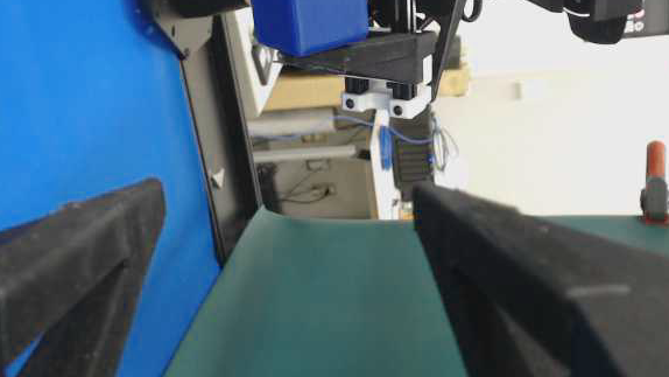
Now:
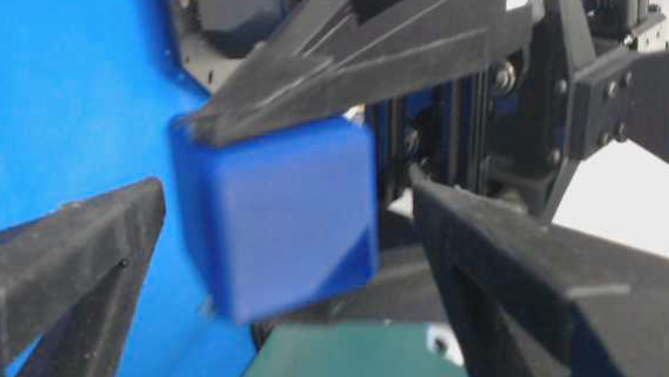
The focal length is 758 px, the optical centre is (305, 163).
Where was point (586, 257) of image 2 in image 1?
on the gripper
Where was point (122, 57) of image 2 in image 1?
[110, 11]
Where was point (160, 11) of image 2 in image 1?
out of view
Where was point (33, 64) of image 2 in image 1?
[54, 9]
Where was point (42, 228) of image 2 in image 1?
on the gripper
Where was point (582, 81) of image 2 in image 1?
out of view
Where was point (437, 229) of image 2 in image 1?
on the gripper
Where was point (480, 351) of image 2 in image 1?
on the gripper
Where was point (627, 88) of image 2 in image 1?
out of view
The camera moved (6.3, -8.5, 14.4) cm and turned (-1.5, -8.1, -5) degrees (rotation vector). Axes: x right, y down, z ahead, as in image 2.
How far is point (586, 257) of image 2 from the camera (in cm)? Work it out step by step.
Same point in image 1: it moves with the camera, so can't triangulate
Depth by eye ≈ 10.0 cm
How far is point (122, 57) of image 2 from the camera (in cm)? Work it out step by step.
Same point in image 1: (110, 11)
Lens distortion: small
Without the rotation = (110, 11) rotated by (1.5, 8.1, 5) degrees = (234, -17)
Parallax in x = 234 - 122 = 112 px
Pixels from centre = 234 - 305 = -71 px
Depth = (focal length · move right - pixels from centre · move ahead) / parallax = (758 · 6.3 - (-71) · 14.4) / 112 = (4775.4 - (-1022.4)) / 112 = 5797.8 / 112 = 51.8 cm
